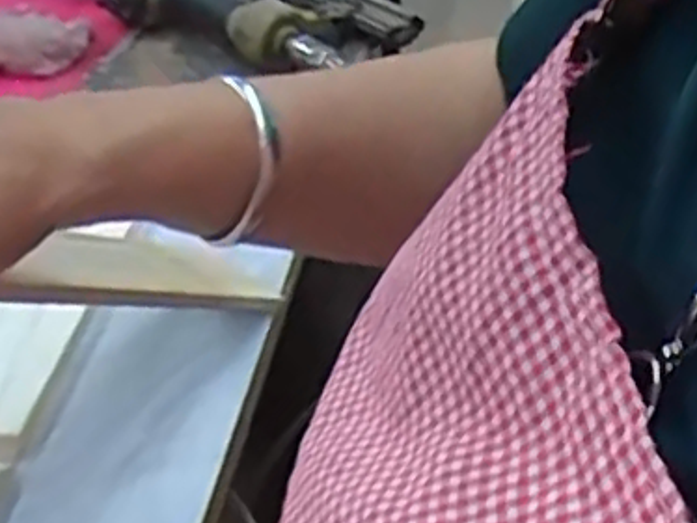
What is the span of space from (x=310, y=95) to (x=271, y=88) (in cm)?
1.5

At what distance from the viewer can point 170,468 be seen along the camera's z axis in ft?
1.593

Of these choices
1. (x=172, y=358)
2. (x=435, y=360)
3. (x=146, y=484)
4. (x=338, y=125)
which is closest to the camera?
(x=435, y=360)

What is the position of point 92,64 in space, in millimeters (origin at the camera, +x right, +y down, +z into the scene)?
(-203, -157, 816)

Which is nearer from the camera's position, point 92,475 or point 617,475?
point 617,475

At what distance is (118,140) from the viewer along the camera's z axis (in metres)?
0.325

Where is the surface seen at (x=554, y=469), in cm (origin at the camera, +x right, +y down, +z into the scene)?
(3.7, 3.8, 19.0)

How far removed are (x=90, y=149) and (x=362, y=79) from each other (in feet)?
0.404

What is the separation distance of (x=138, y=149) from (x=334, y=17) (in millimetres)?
512

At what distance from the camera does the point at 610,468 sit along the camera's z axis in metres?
0.174

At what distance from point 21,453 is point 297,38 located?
0.396m

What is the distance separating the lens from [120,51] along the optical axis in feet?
2.732

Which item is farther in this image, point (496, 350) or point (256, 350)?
point (256, 350)

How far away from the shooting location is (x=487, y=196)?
0.766ft

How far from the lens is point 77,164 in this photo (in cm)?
31.5

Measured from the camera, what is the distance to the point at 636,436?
169 mm

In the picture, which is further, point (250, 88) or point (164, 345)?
point (164, 345)

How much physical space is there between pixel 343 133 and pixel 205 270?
19.1cm

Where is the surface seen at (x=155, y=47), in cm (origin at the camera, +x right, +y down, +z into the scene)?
(-15.5, -17.3, 82.9)

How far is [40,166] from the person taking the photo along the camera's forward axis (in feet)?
1.008

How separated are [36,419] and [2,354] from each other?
0.039 m

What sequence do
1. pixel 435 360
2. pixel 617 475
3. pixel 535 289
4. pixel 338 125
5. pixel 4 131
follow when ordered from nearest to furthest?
pixel 617 475, pixel 535 289, pixel 435 360, pixel 4 131, pixel 338 125

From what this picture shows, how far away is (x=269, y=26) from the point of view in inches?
30.26
